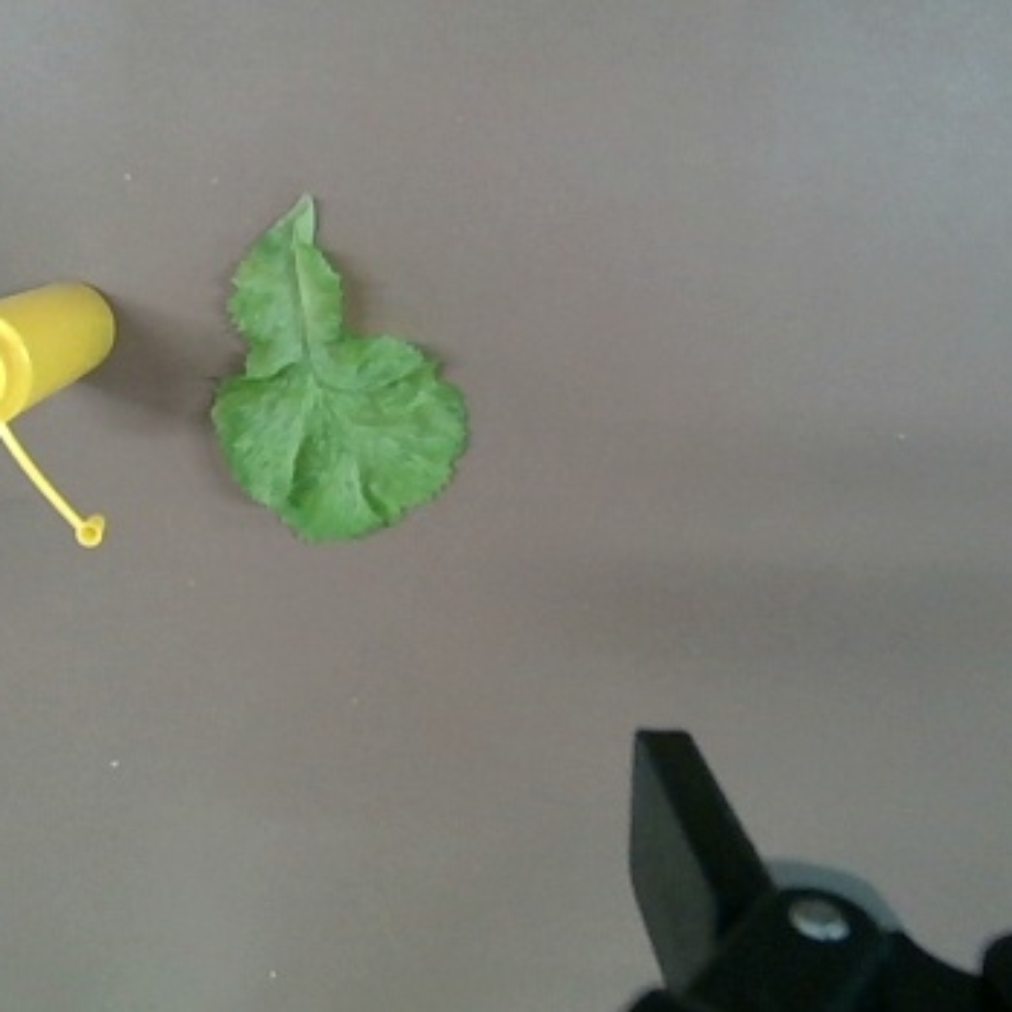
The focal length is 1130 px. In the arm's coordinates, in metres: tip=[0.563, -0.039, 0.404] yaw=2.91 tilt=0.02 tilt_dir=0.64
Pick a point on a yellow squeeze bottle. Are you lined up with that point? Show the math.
Yellow squeeze bottle: at (18, 358)
Spot straight below the gripper: (367, 364)
Gap right in the picture ≈ -0.130 m
Gap up in the picture ≈ 0.023 m
Picture right, in the arm's axes = (cos(yaw), sin(yaw)) = (cos(2.91), sin(2.91)) = (-0.973, 0.230)
Picture up, in the arm's axes = (-sin(yaw), cos(yaw)) = (-0.230, -0.973)
Move = gap right × picture right + gap up × picture up = -0.130 × (-0.973, 0.230) + 0.023 × (-0.230, -0.973) = (0.121, -0.052) m
New position = tip + move = (0.563, -0.039) + (0.121, -0.052) = (0.684, -0.091) m
Length of the move = √(0.121² + (-0.052)²) = 0.132 m
Lined up (within 0.02 m)? 0.132 ≥ 0.02, so no
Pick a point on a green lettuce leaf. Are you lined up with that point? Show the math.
Green lettuce leaf: at (337, 407)
Spot straight below the gripper: (367, 364)
Gap right in the picture ≈ -0.015 m
Gap up in the picture ≈ -0.022 m
Picture right, in the arm's axes = (cos(yaw), sin(yaw)) = (cos(2.91), sin(2.91)) = (-0.973, 0.230)
Picture up, in the arm's axes = (-sin(yaw), cos(yaw)) = (-0.230, -0.973)
Move = gap right × picture right + gap up × picture up = -0.015 × (-0.973, 0.230) + (-0.022) × (-0.230, -0.973) = (0.020, 0.018) m
New position = tip + move = (0.563, -0.039) + (0.020, 0.018) = (0.583, -0.021) m
Length of the move = √(0.020² + 0.018²) = 0.027 m
Lined up (within 0.02 m)? 0.027 ≥ 0.02, so no
